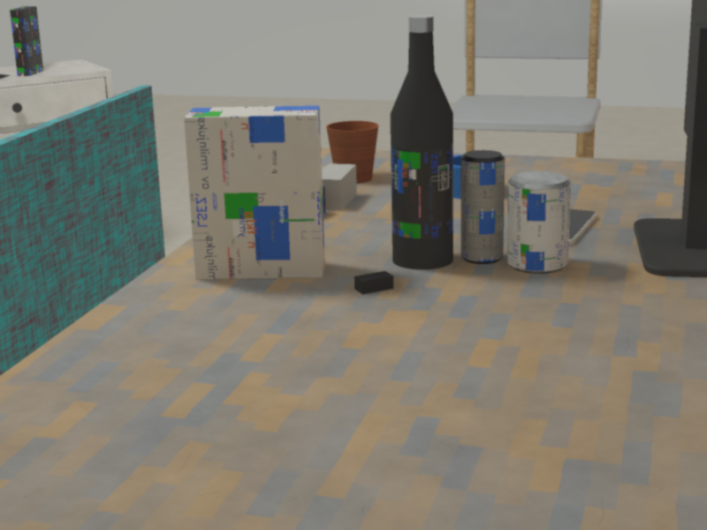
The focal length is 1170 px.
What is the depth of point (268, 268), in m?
1.41
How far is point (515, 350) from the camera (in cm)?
118.0
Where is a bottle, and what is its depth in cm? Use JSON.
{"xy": [421, 159], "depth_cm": 138.6}
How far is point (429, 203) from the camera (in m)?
1.40
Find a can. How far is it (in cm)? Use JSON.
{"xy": [482, 207], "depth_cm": 141.7}
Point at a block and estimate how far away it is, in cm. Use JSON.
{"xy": [374, 282], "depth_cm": 135.2}
